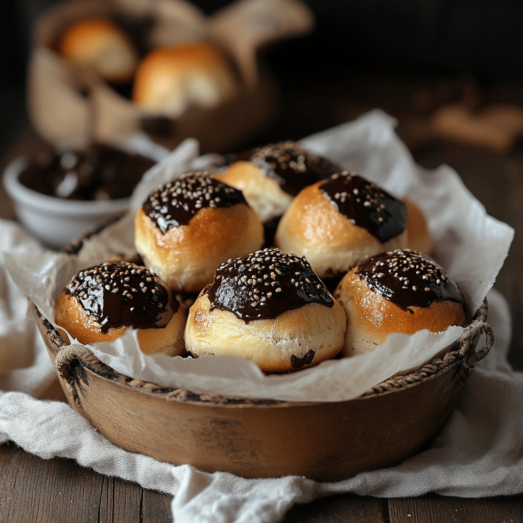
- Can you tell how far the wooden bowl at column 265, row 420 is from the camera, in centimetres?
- By my estimate, the wooden bowl at column 265, row 420 is 45.5 cm from the camera.
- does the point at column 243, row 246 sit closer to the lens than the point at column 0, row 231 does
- Yes
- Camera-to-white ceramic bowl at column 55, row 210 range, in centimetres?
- The white ceramic bowl at column 55, row 210 sits 68.6 cm from the camera.
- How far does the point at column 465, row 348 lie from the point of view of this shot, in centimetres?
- The range from the camera to the point at column 465, row 348 is 47.5 cm.
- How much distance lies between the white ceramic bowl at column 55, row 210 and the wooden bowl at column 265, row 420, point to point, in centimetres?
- The white ceramic bowl at column 55, row 210 and the wooden bowl at column 265, row 420 sit about 29.2 cm from each other.
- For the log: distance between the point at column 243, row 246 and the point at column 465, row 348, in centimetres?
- The 3D distance between the point at column 243, row 246 and the point at column 465, row 348 comes to 13.1 cm.
